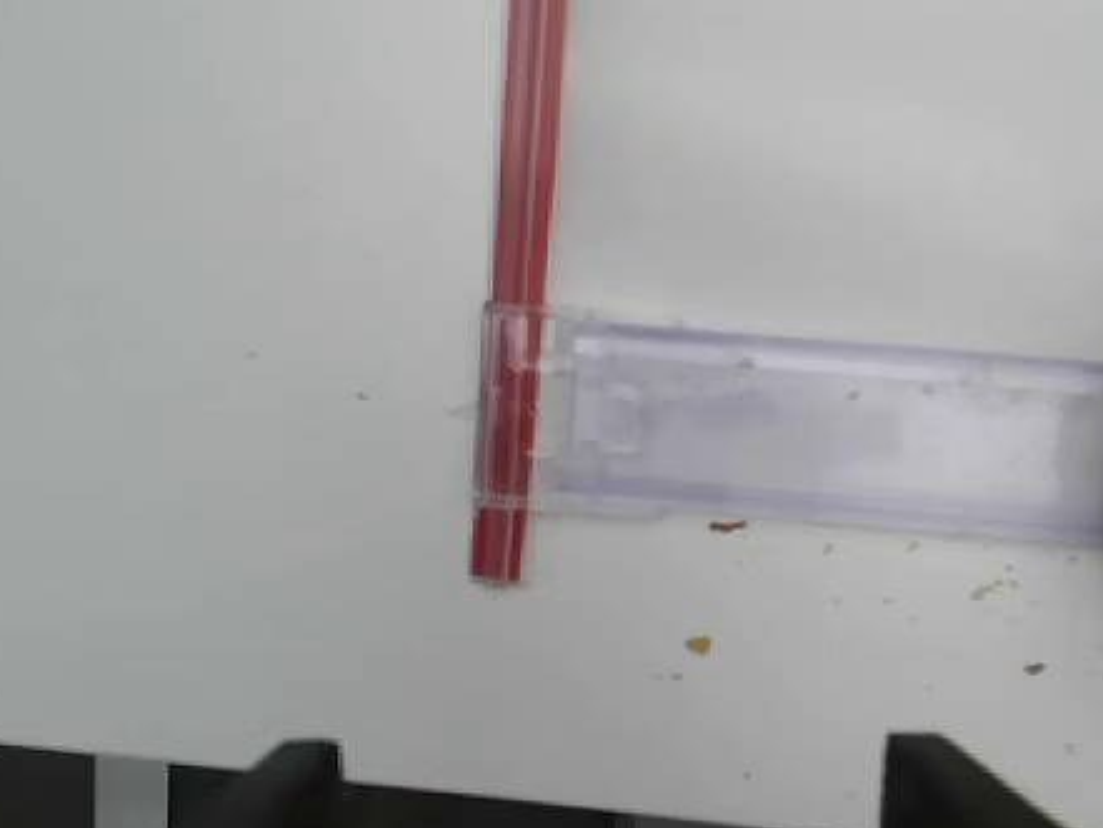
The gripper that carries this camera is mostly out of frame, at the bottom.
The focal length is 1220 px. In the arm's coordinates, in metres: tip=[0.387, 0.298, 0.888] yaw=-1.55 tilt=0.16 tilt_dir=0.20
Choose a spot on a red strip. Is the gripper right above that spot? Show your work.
Red strip: at (533, 88)
Going straight down, the gripper lands at: (622, 550)
Offset right in the image: about -0.016 m
Offset up in the image: about 0.085 m
Image right, in the arm's axes = (cos(yaw), sin(yaw)) = (cos(-1.55), sin(-1.55)) = (0.021, -1.000)
Image up, in the arm's axes = (-sin(yaw), cos(yaw)) = (1.000, 0.021)
Move = offset right * image right + offset up * image up = -0.016 * (0.021, -1.000) + 0.085 * (1.000, 0.021) = (0.085, 0.018) m
Target = tip + move = (0.387, 0.298) + (0.085, 0.018) = (0.472, 0.316) m
Distance to move = sqrt(0.085^2 + 0.018^2) = 0.087 m
Lined up (within 0.02 m)? 0.087 >= 0.02, so no
